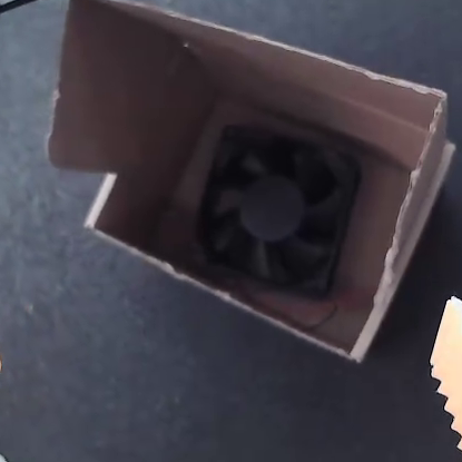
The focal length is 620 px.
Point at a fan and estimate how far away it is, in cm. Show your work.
Pixel: (279, 213)
Edges: (205, 191), (346, 229)
Apparent size = sqrt((346 - 205)**2 + (229 - 191)**2) = 146 px
Physical size ~ 9.3 cm
Distance from the camera = focal length * physical size / apparent size = 620 * 9.3 / 146 = 39.5 cm
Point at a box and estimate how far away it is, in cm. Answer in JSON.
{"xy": [134, 87], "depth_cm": 32.7}
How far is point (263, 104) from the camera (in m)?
0.408
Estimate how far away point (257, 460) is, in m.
0.386
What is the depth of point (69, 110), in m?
0.286
